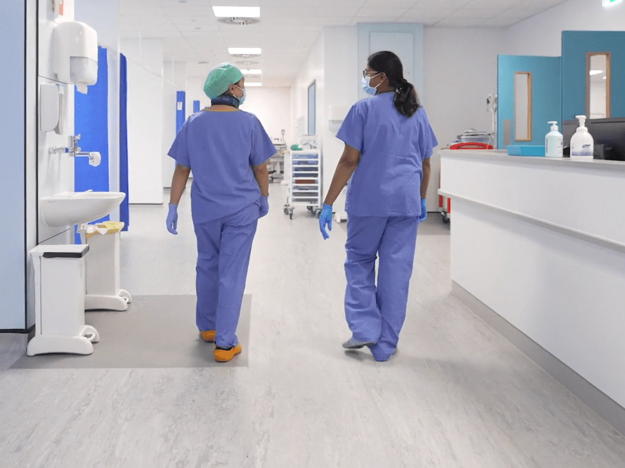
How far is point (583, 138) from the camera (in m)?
2.615
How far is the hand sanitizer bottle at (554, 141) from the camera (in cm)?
282.4
